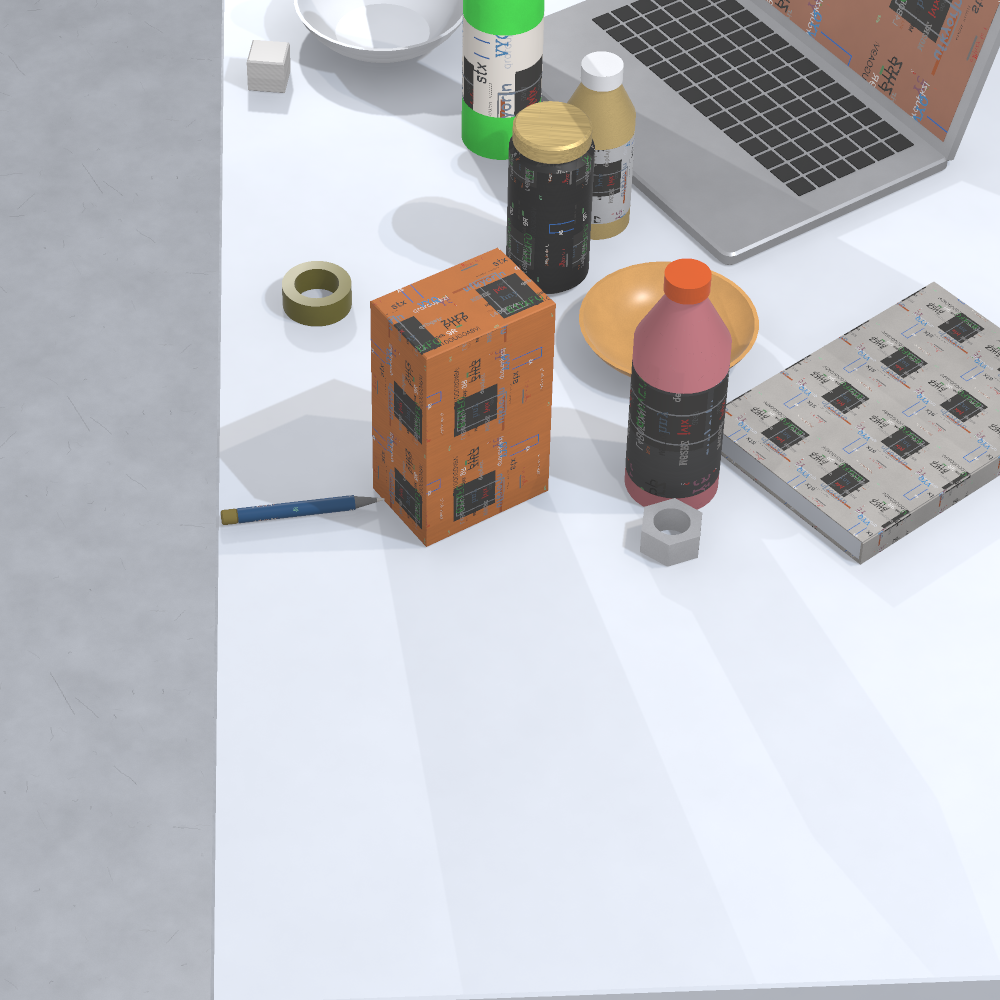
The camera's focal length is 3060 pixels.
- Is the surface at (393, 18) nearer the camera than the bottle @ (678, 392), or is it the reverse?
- the bottle @ (678, 392)
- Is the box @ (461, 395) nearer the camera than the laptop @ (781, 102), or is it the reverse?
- the box
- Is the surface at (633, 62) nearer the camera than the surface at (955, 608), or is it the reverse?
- the surface at (955, 608)
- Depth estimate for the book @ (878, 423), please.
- 6.8ft
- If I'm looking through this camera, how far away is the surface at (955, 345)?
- 7.0ft
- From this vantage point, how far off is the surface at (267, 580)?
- 6.5ft
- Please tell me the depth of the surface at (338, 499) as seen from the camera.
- 6.7ft
